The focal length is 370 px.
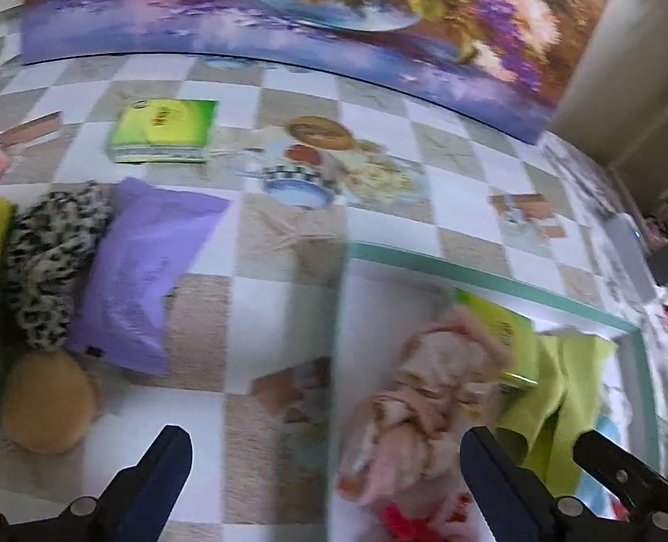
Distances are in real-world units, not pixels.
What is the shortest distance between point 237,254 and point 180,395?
83 millimetres

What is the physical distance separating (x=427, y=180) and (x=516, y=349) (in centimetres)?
14.9

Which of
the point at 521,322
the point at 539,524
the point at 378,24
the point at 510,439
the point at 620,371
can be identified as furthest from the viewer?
the point at 378,24

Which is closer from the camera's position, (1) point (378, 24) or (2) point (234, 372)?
(2) point (234, 372)

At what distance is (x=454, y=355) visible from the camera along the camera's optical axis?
167 mm

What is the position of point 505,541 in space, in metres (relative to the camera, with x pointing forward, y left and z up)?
(0.065, -0.043, -0.063)

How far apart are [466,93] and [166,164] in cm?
30.8

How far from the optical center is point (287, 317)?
190 millimetres

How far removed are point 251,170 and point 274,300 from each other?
0.096m

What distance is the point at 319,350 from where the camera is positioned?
0.186 meters

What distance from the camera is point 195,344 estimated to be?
0.168m

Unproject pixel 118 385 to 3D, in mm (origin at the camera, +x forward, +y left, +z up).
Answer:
(147, 102, -50)

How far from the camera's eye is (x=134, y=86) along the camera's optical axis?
0.253 meters

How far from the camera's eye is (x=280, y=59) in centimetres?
31.4

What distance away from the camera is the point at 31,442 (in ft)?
0.357

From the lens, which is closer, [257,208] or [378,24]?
[257,208]

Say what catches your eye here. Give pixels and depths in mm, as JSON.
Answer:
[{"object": "pink floral cloth", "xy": [415, 410], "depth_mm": 153}, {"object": "tan round puff", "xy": [44, 401], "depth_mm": 120}, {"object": "purple pack", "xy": [138, 283], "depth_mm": 152}, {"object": "leopard-print cloth", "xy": [50, 265], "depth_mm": 115}, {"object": "green tissue pack", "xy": [162, 130], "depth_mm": 202}, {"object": "lime green cloth", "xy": [560, 398], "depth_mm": 189}]

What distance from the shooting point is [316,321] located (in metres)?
0.194
